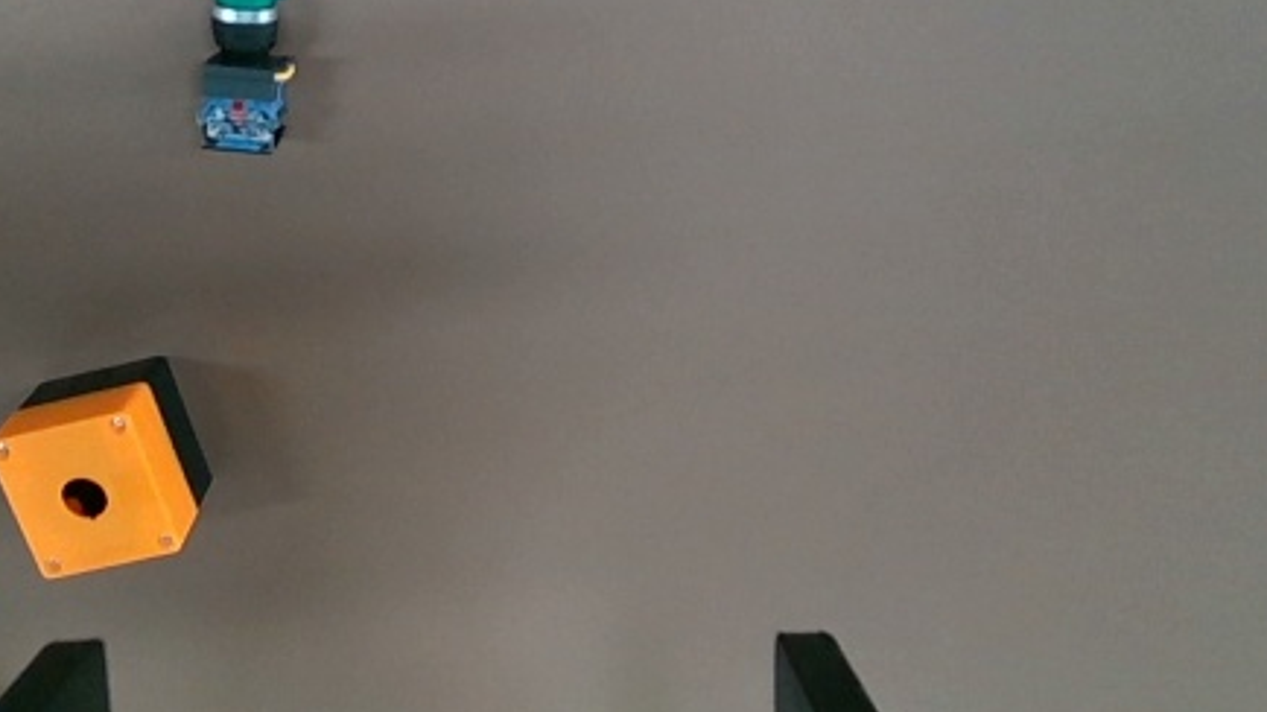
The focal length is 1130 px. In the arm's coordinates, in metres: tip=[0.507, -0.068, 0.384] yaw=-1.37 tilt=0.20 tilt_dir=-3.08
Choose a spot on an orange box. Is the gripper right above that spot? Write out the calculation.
Orange box: at (97, 465)
Going straight down, the gripper lands at: (507, 112)
Offset right in the image: about -0.192 m
Offset up in the image: about -0.152 m
Image right, in the arm's axes = (cos(yaw), sin(yaw)) = (cos(-1.37), sin(-1.37)) = (0.199, -0.980)
Image up, in the arm's axes = (-sin(yaw), cos(yaw)) = (0.980, 0.199)
Move = offset right * image right + offset up * image up = -0.192 * (0.199, -0.980) + (-0.152) * (0.980, 0.199) = (-0.187, 0.158) m
New position = tip + move = (0.507, -0.068) + (-0.187, 0.158) = (0.320, 0.090) m
Distance to move = sqrt((-0.187)^2 + 0.158^2) = 0.245 m
Lined up (within 0.02 m)? 0.245 >= 0.02, so no
